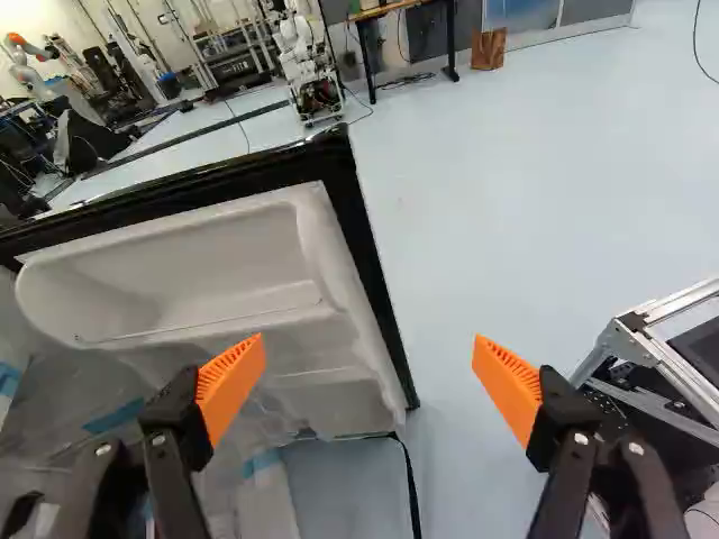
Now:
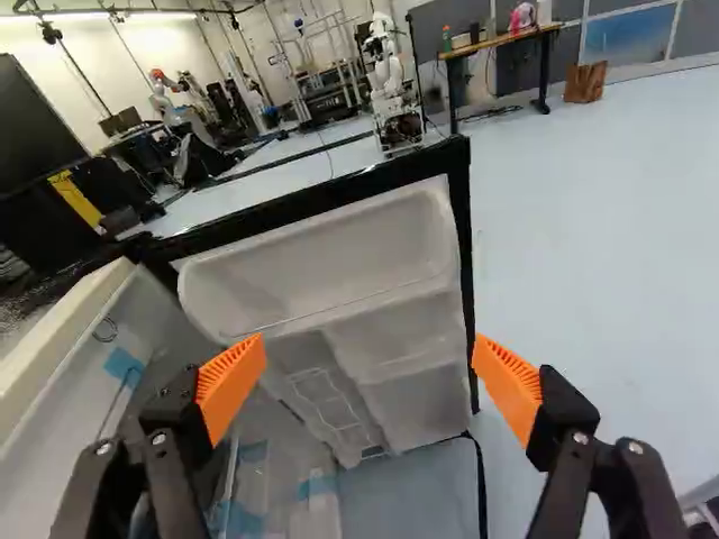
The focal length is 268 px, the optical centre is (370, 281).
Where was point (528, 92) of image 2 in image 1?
[439, 59]
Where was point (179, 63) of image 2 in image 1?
[44, 25]
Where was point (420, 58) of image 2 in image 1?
[329, 19]
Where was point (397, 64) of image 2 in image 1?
[304, 24]
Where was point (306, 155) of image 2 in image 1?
[215, 129]
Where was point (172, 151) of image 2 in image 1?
[47, 132]
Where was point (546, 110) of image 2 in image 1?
[456, 77]
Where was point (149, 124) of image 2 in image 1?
[14, 102]
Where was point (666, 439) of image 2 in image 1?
[554, 357]
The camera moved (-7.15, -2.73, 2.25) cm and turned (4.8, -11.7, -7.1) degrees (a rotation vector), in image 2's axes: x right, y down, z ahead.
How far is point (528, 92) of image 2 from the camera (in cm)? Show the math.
Same point in image 1: (439, 59)
Lens distortion: small
Without the rotation = (439, 59) rotated by (-4.8, 11.7, 7.1) degrees = (522, 91)
Disparity in x = 522 − 528 = -6 px, too small to triangulate
Estimated depth ≈ 313.0 cm
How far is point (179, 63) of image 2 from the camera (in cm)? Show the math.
Same point in image 1: (44, 25)
Lens distortion: too large to triangulate
Estimated depth ≈ 622.3 cm
